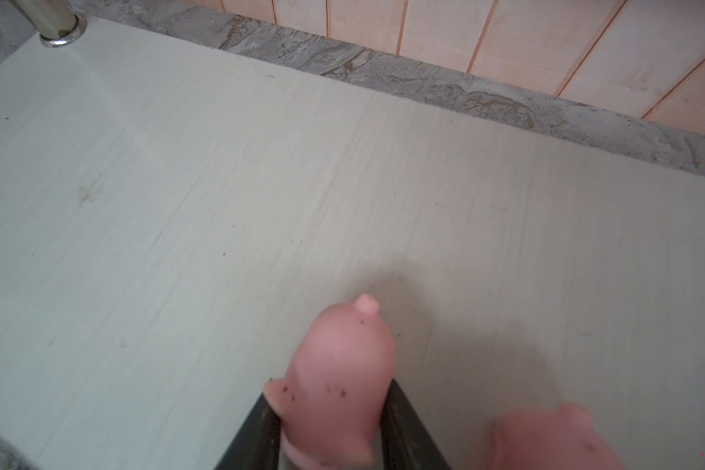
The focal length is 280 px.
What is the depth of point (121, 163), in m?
0.15
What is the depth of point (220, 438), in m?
0.10
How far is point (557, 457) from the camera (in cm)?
7.3
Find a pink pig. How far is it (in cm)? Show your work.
Location: (326, 400)
Endpoints: (274, 411), (394, 369)
Apparent size = √((394 - 274)² + (411 - 369)²) = 127 px
True size ≈ 3.5 cm
Distance = focal length × true size / apparent size = 280 × 3.5 / 127 = 7.7 cm
